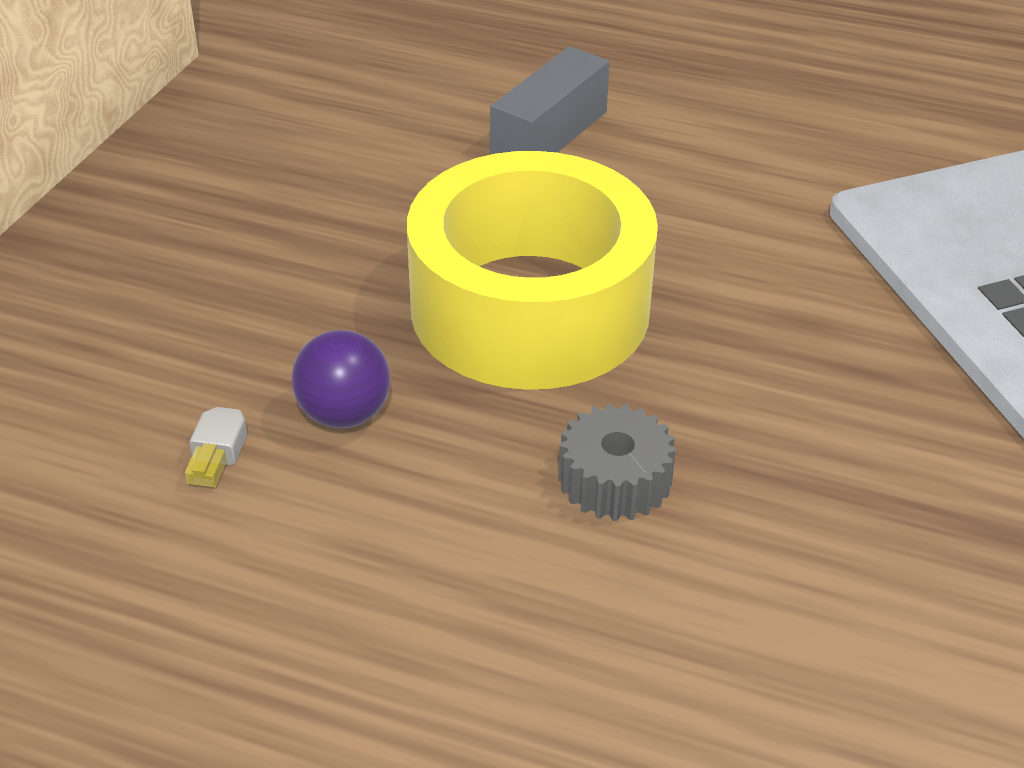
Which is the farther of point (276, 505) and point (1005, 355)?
point (1005, 355)

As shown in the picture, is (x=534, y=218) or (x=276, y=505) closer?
(x=276, y=505)

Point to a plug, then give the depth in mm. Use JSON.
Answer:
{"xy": [215, 445], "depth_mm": 598}

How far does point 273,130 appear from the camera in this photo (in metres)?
0.782

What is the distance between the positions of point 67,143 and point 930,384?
16.78 inches

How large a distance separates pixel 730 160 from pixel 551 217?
125 millimetres

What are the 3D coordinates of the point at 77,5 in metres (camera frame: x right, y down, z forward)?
(-0.207, -0.181, 0.723)

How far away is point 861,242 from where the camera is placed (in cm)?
70.5

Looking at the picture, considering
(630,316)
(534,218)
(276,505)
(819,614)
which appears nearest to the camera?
(819,614)

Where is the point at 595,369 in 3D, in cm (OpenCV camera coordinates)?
(3.5, -0.6, 64.2)

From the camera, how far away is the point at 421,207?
2.144 feet

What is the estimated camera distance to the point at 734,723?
20.39 inches

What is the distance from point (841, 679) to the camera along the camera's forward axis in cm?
53.2

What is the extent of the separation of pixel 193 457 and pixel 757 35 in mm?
434

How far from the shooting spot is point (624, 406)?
604 mm

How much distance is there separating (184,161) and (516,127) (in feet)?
0.553

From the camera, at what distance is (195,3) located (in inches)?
34.58

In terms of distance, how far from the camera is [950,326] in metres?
0.654
